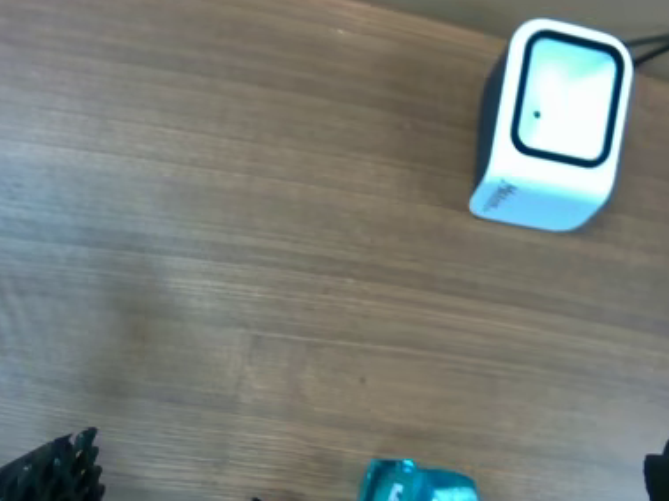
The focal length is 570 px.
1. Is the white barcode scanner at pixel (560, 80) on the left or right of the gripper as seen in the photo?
Right, as far as I can tell.
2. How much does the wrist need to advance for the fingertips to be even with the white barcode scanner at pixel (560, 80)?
Around 32.5 cm to go.
